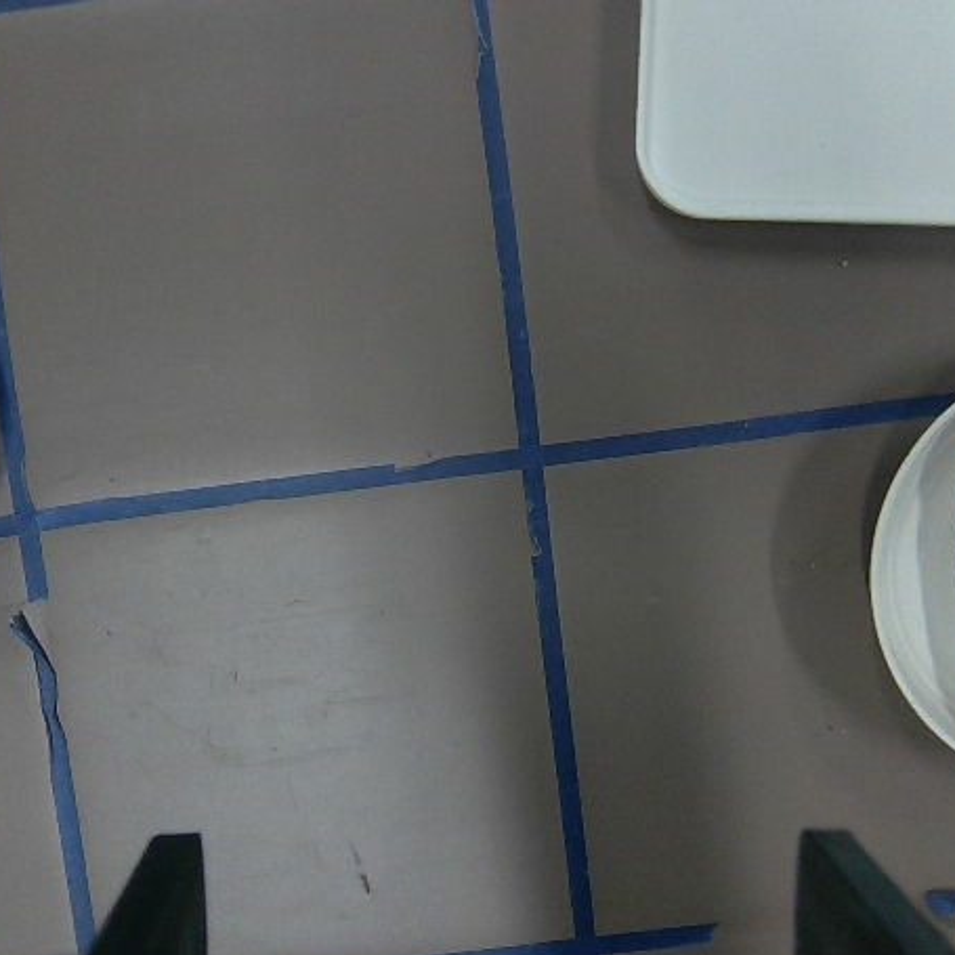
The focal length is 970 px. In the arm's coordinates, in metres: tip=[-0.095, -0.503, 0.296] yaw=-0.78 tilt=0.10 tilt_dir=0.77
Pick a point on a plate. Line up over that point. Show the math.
Plate: at (918, 555)
Where the gripper would land: (448, 621)
Offset right in the image ≈ 0.217 m
Offset up in the image ≈ 0.028 m
Image right, in the arm's axes = (cos(yaw), sin(yaw)) = (cos(-0.78), sin(-0.78)) = (0.711, -0.703)
Image up, in the arm's axes = (-sin(yaw), cos(yaw)) = (0.703, 0.711)
Move = offset right × image right + offset up × image up = 0.217 × (0.711, -0.703) + 0.028 × (0.703, 0.711) = (0.174, -0.133) m
New position = tip + move = (-0.095, -0.503) + (0.174, -0.133) = (0.079, -0.636) m
Distance to move = √(0.174² + (-0.133)²) = 0.219 m
Lined up before moving (within 0.02 m)? 0.219 ≥ 0.02, so no
